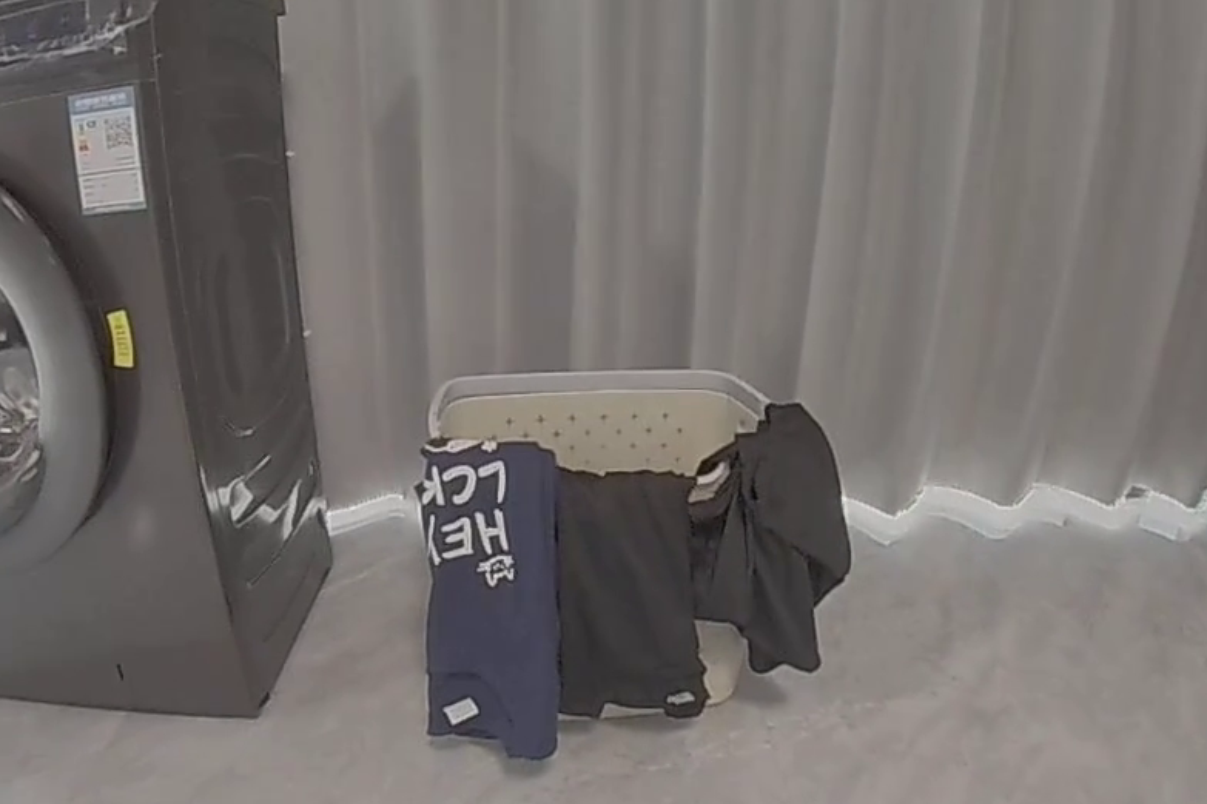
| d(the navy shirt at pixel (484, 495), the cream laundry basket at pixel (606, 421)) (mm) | 318 |
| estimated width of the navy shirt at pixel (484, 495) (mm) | 129 |
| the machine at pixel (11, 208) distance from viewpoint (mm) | 627 |
